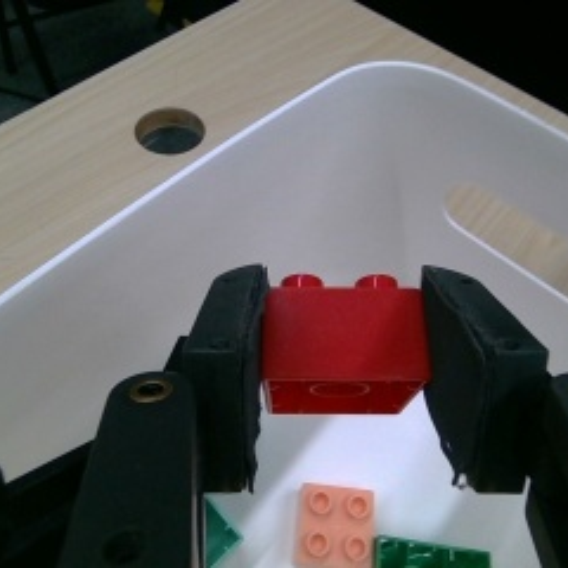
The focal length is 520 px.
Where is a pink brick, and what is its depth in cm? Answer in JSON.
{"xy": [332, 507], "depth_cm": 21.7}
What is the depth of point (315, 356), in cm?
9.1
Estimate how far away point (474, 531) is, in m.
0.239
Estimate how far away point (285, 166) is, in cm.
18.8
